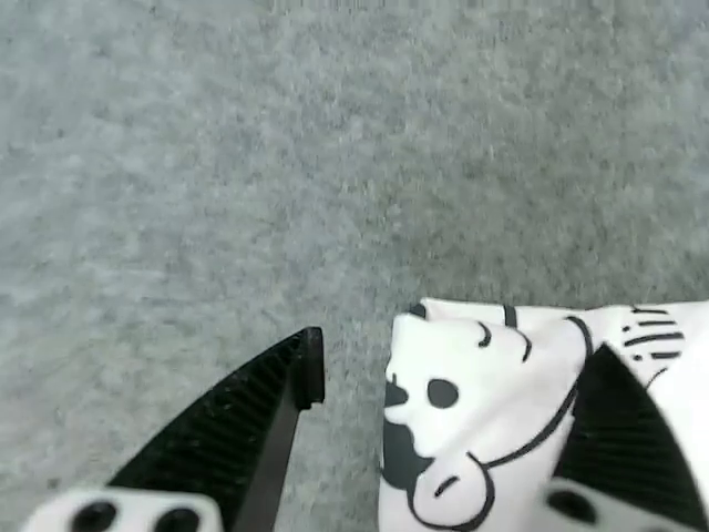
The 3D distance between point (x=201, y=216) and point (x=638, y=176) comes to 15.7 cm.
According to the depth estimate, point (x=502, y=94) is 18.0 cm from the camera.
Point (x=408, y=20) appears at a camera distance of 17.8 cm.
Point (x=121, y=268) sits 17.3 cm from the camera.
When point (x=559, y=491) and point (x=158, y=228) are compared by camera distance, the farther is point (x=158, y=228).
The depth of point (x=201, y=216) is 17.4 cm.
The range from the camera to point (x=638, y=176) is 18.4 cm.
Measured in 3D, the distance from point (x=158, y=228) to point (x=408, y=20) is 11.3 cm.
